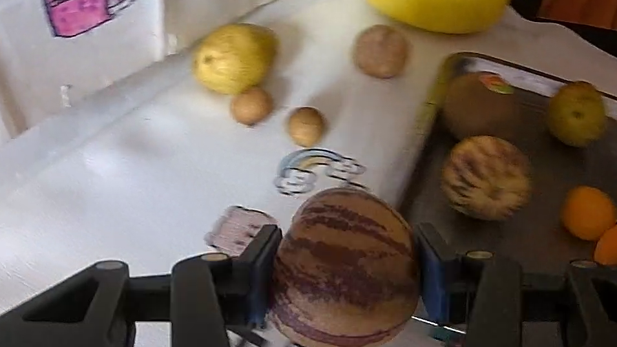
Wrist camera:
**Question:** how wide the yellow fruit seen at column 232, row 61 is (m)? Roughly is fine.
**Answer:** around 0.06 metres

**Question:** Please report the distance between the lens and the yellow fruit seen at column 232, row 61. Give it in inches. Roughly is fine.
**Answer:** around 13 inches

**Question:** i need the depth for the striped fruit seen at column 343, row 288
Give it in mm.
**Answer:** around 115 millimetres

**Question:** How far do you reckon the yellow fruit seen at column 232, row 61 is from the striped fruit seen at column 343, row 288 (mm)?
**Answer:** around 240 millimetres

